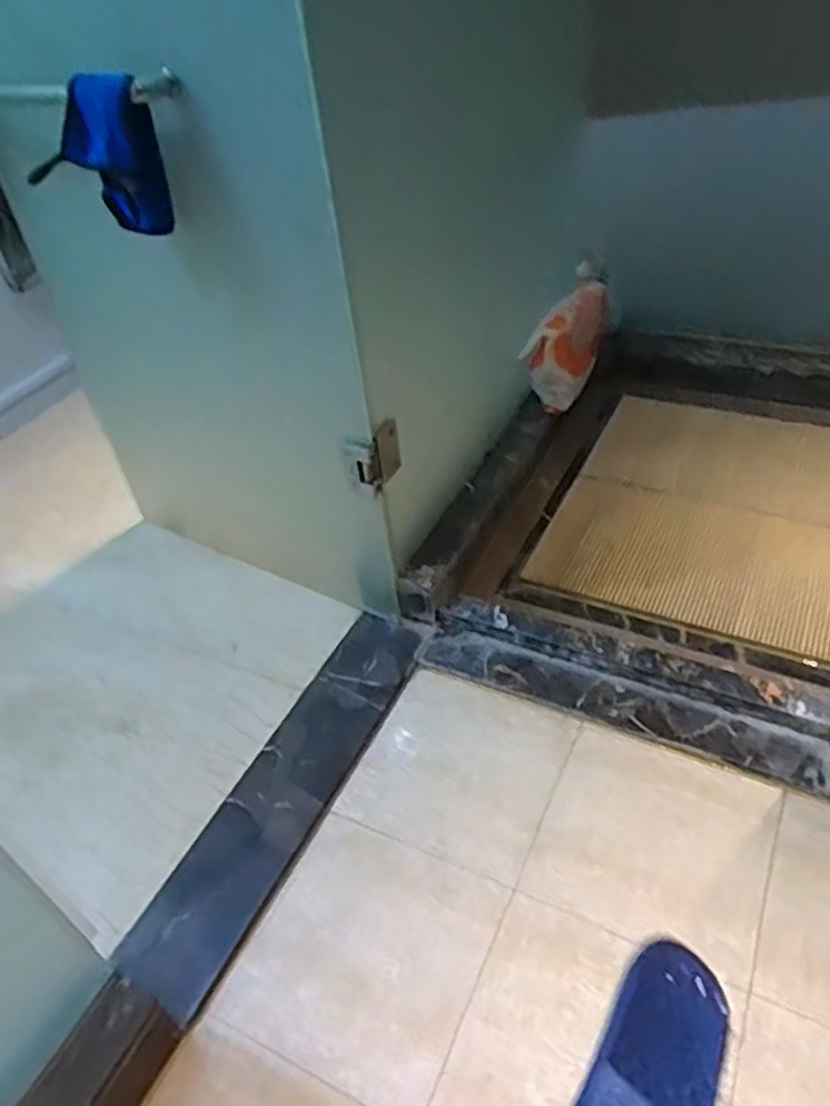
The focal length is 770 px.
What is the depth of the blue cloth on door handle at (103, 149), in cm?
100.2
